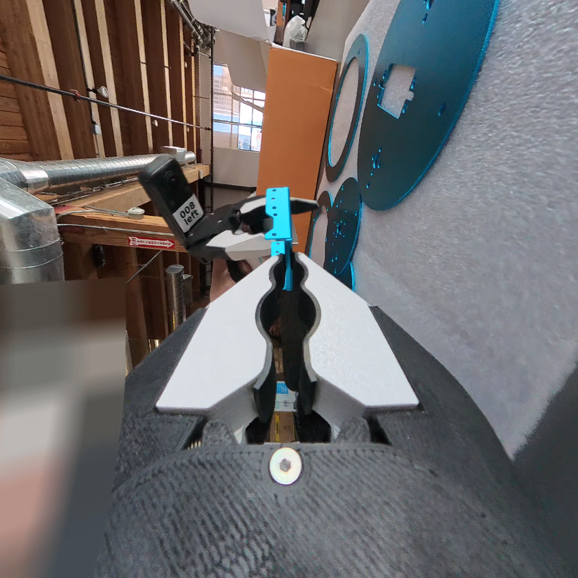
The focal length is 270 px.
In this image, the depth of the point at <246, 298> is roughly 4 in.
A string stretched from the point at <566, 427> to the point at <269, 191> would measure 5 in.
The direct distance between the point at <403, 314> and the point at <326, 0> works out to 24 in.
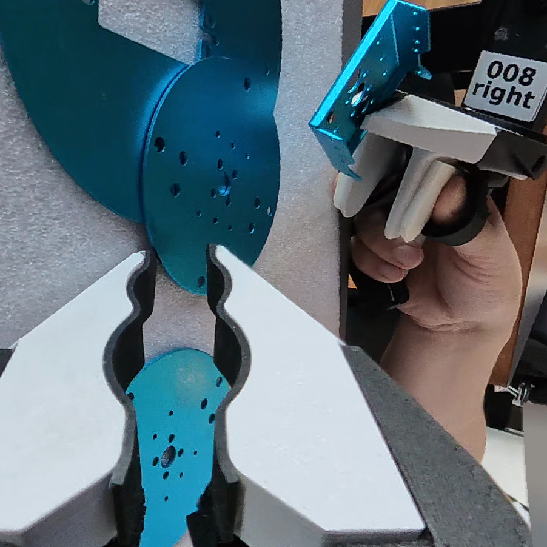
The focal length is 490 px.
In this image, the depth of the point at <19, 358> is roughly 3 in.
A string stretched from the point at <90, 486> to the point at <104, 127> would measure 4 in.
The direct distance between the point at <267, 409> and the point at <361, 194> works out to 8 in.
